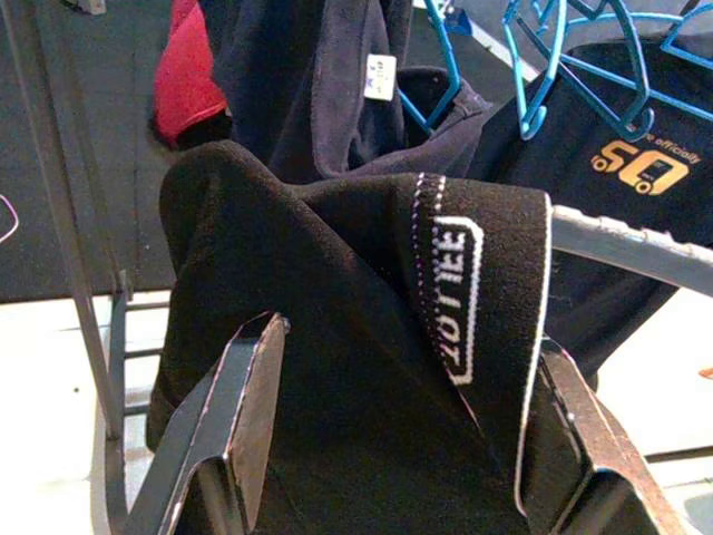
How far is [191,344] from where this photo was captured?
12.6 centimetres

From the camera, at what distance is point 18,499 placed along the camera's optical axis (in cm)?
75.0

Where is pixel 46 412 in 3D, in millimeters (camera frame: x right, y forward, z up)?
(-574, 826, -267)

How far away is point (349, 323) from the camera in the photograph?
11.1cm

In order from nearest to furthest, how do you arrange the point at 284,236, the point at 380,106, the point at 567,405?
1. the point at 567,405
2. the point at 284,236
3. the point at 380,106

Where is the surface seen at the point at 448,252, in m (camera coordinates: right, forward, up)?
(0.016, 0.084, 0.003)

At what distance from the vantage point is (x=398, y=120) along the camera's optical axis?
0.35 meters

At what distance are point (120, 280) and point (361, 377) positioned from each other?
883mm

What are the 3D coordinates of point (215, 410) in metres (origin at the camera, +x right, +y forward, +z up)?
(-0.023, 0.073, -0.023)

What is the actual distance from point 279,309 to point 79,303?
1.697ft

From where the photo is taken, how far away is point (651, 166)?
0.64 meters

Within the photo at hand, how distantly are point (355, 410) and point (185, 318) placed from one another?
0.172 feet

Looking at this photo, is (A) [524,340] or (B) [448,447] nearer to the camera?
(A) [524,340]

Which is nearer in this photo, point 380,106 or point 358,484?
point 358,484

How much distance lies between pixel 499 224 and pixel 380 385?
0.168ft

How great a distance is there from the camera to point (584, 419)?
7.0 centimetres

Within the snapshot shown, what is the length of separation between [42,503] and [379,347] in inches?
36.13

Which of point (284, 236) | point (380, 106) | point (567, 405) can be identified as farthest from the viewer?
point (380, 106)

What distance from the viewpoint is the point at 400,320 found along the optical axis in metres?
0.11

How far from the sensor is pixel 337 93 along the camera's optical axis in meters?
0.31

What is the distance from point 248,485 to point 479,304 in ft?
0.16

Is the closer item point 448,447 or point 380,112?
point 448,447

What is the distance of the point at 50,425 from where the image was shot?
32.21 inches
